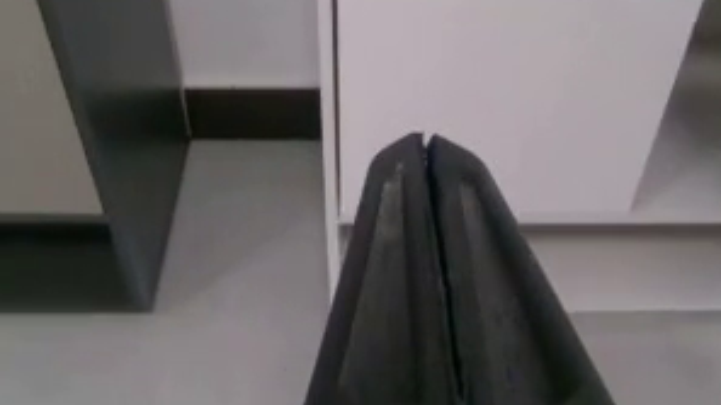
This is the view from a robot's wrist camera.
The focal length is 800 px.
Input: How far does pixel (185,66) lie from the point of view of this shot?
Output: Roughly 97.6cm.
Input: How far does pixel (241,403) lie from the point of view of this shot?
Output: Roughly 79.3cm.
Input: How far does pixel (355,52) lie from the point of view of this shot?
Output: Roughly 61.1cm.
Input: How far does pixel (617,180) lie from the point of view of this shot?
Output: Roughly 72.1cm.
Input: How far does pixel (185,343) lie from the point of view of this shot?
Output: Roughly 83.5cm.
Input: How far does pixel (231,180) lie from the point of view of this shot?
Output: Roughly 97.3cm.
